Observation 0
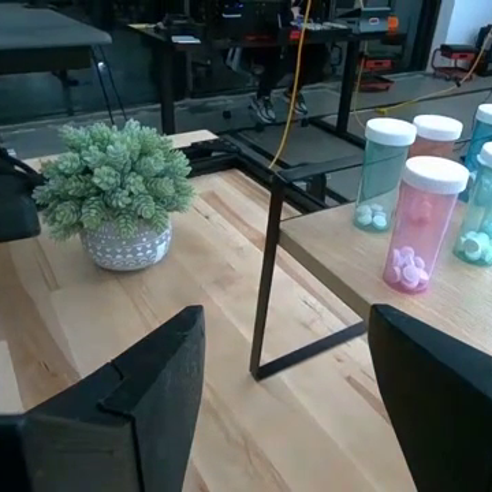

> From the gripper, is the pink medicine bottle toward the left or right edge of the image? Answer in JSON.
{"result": "right"}
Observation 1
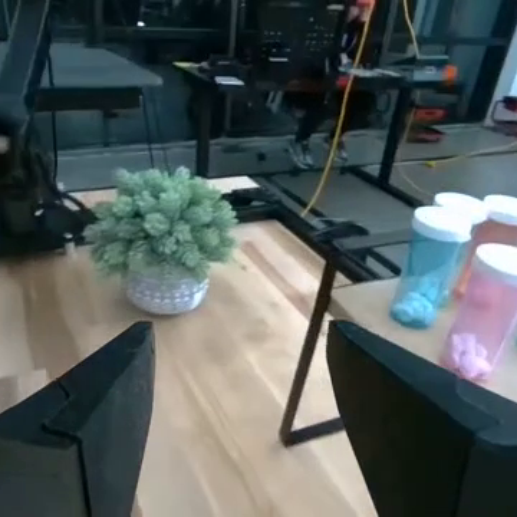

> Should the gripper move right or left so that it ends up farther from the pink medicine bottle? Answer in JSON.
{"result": "left"}
